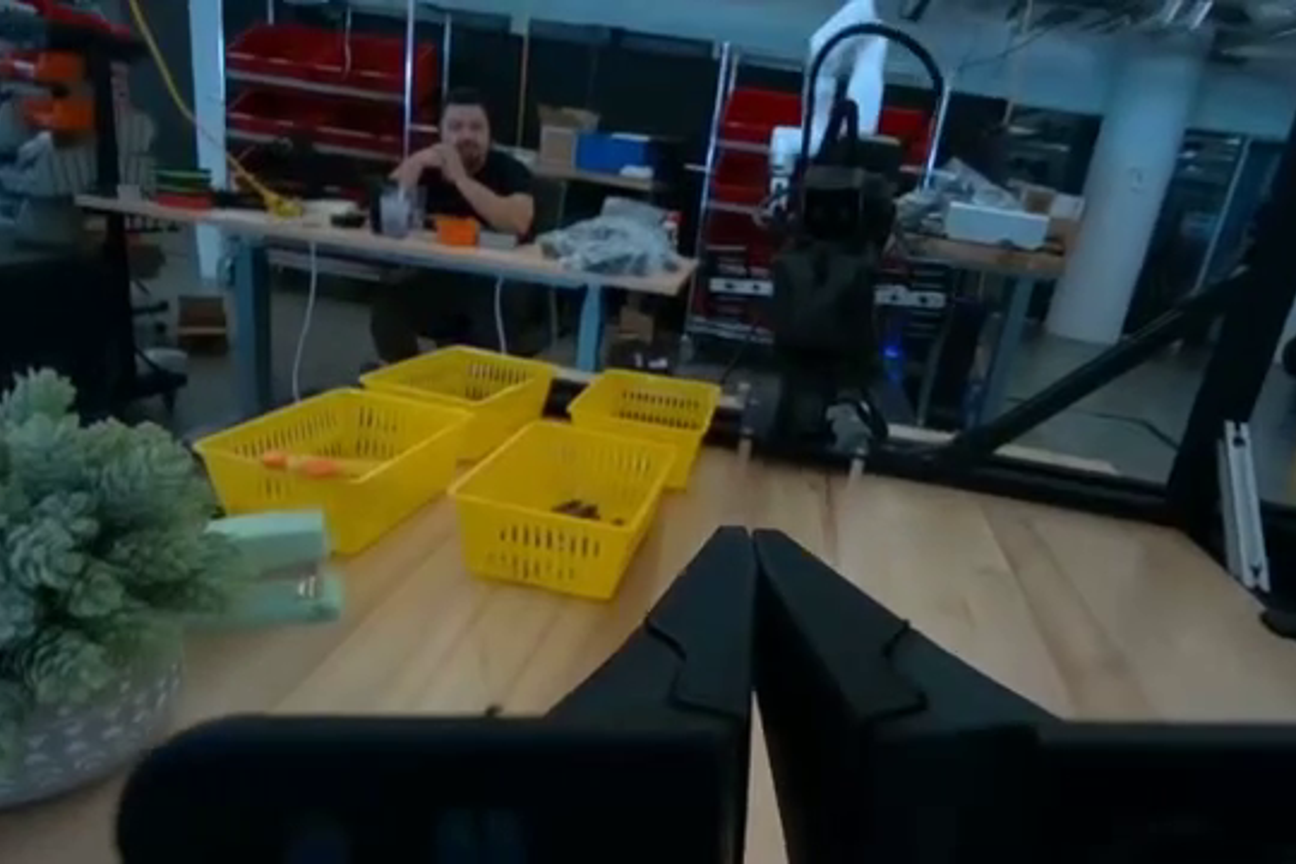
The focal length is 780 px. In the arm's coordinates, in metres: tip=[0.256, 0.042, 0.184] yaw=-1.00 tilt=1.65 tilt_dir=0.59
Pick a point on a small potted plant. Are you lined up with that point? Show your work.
Small potted plant: at (70, 553)
Where the gripper would land if lowered straight down: below the picture
Offset right in the picture ≈ -0.199 m
Offset up in the picture ≈ 0.123 m
Picture right, in the arm's axes = (cos(yaw), sin(yaw)) = (cos(-1.00), sin(-1.00)) = (0.540, -0.841)
Picture up, in the arm's axes = (-sin(yaw), cos(yaw)) = (0.841, 0.540)
Move = offset right × picture right + offset up × picture up = -0.199 × (0.540, -0.841) + 0.123 × (0.841, 0.540) = (-0.004, 0.234) m
New position = tip + move = (0.256, 0.042) + (-0.004, 0.234) = (0.252, 0.276) m
Length of the move = √((-0.004)² + 0.234²) = 0.234 m
Lined up (within 0.02 m)? 0.234 ≥ 0.02, so no
